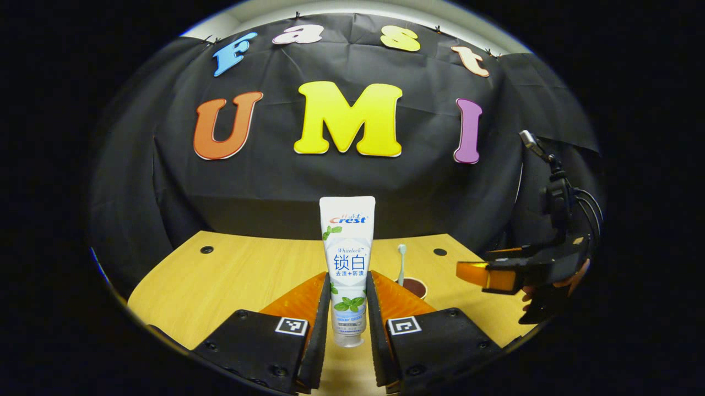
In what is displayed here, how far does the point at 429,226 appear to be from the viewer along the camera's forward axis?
0.642 metres

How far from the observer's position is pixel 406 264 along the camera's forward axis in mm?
446

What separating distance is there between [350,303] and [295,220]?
473 millimetres

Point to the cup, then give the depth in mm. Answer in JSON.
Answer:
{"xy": [413, 286], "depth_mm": 281}

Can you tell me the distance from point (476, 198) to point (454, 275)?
426 millimetres

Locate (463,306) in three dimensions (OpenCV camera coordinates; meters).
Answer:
(0.260, 0.272, 0.280)

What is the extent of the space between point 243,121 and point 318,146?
279mm

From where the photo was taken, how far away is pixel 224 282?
1.039 ft

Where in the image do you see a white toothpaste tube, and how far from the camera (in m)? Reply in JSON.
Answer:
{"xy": [347, 263], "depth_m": 0.126}

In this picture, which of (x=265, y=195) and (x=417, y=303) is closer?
(x=417, y=303)

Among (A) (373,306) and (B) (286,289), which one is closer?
(A) (373,306)

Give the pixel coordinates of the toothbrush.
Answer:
(401,262)

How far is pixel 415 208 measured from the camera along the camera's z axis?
1.996ft

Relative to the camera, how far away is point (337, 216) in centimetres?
12.4

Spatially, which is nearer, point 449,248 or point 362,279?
point 362,279

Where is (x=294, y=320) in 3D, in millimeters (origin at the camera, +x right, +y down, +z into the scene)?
(-28, 66, 65)

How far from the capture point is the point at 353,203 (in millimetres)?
125

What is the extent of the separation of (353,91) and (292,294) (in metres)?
0.593

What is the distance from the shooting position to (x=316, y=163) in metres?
0.514

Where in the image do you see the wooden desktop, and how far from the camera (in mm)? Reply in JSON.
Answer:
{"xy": [242, 275], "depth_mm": 364}

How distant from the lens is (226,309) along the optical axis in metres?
0.237
